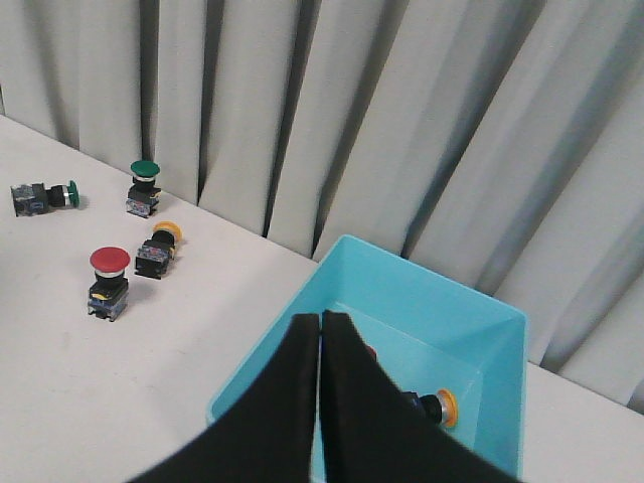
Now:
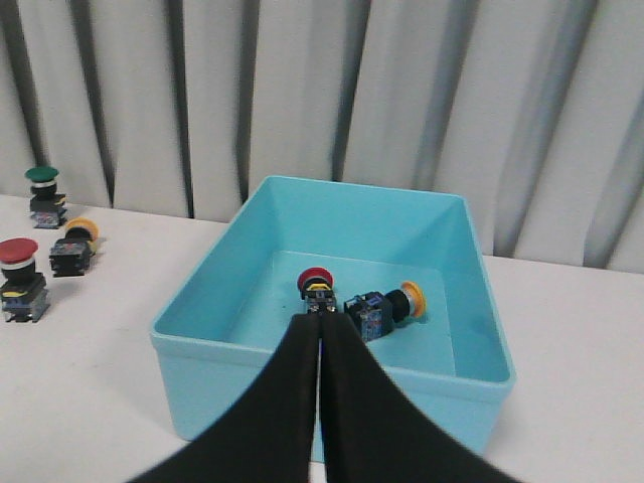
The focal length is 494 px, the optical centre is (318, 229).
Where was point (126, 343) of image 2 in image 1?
[181, 368]
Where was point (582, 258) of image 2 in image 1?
[629, 398]
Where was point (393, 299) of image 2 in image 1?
[427, 406]
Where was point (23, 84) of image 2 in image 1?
[149, 77]
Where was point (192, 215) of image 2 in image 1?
[265, 235]
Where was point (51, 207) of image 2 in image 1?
[146, 200]
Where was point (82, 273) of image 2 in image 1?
[159, 277]
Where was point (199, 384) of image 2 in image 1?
hidden
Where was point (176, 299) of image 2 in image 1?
[235, 377]
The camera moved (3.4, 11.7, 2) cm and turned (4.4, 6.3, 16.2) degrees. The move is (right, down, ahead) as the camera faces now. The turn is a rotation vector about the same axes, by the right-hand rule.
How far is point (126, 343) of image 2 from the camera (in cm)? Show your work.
Match in image 1: (181, 368)
Lens distortion: small
Corrected for the turn = (181, 368) rotated by (-4.4, -6.3, -16.2) degrees = (170, 458)
Shift in y = 458 - 343 = 115 px
Pixels from centre = 458 - 229 = 229 px
Depth = (focal length * move down - pixels from centre * move ahead) / shift = (494 * 11.7 - 229 * 2) / 115 = (5779.8 - 458) / 115 = 5321.8 / 115 = 46.3 cm
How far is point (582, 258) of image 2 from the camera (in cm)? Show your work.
Match in image 1: (629, 398)
Lens distortion: small
Corrected for the turn = (629, 398) rotated by (-4.4, -6.3, -16.2) degrees = (602, 345)
Shift in y = 345 - 258 = 87 px
Pixels from centre = 345 - 229 = 116 px
Depth = (focal length * move down - pixels from centre * move ahead) / shift = (494 * 11.7 - 116 * 2) / 87 = (5779.8 - 232) / 87 = 5547.8 / 87 = 63.8 cm
